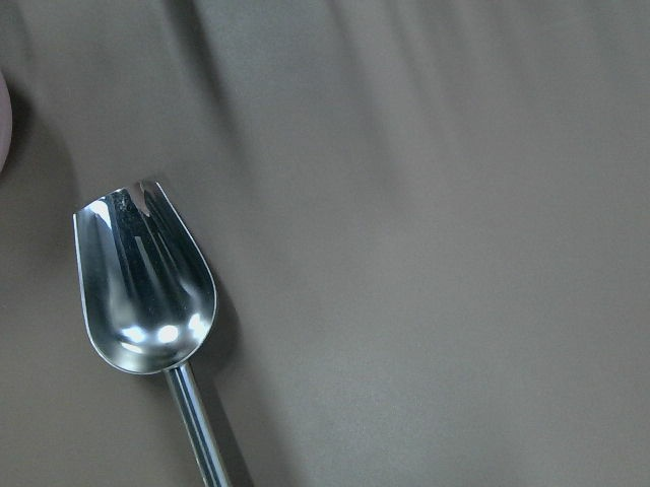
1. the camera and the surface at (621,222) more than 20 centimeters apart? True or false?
true
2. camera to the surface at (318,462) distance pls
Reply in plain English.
The surface at (318,462) sits about 38 centimeters away.
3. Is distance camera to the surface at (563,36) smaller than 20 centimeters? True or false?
false
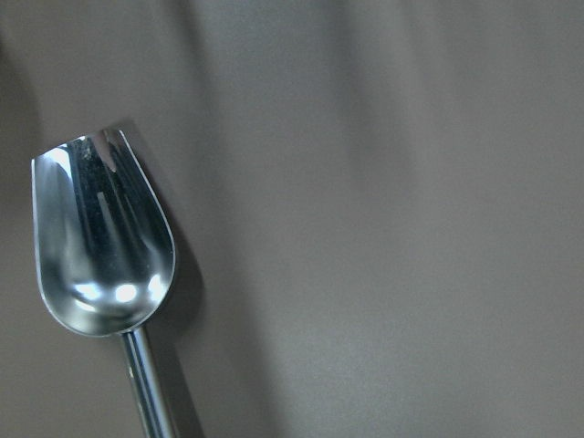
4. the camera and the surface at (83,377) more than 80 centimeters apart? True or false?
false
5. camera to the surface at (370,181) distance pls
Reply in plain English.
The surface at (370,181) sits about 31 centimeters away.
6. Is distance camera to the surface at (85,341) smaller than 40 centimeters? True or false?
true
